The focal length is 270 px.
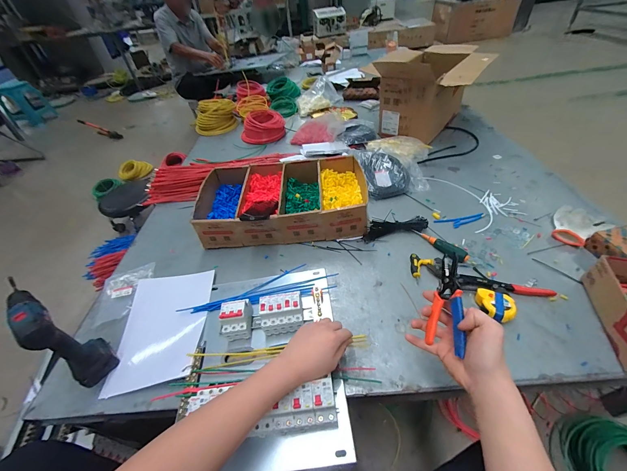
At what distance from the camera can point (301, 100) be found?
164.7 centimetres

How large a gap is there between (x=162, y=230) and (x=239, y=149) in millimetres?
602

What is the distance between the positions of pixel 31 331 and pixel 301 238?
0.582 metres

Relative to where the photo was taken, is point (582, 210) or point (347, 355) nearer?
point (347, 355)

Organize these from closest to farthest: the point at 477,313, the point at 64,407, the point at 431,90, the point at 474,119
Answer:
the point at 477,313 < the point at 64,407 < the point at 431,90 < the point at 474,119

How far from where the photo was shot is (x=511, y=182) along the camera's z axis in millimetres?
969

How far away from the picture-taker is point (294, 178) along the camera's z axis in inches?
39.86

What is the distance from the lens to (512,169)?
1029 mm

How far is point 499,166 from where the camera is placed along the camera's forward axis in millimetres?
1047

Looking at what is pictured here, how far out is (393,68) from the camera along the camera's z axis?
1.095m

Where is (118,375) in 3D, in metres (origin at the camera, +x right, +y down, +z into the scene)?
(-0.412, 0.294, 0.575)

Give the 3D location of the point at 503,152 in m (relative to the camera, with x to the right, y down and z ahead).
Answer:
(0.776, -0.338, 1.110)

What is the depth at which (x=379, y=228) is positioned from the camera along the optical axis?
0.841 metres

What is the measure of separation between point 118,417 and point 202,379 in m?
0.187

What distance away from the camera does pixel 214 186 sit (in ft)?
3.172

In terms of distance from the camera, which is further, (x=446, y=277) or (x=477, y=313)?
(x=446, y=277)

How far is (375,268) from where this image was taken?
0.742 m

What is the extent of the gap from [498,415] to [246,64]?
284.2 cm

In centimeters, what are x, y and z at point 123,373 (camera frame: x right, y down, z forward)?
(-40.2, 29.1, 57.4)

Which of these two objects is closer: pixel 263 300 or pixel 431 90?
pixel 263 300

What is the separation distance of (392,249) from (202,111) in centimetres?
130.4

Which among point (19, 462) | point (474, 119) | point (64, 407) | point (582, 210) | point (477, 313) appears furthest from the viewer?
point (474, 119)

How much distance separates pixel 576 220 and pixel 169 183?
4.494 feet
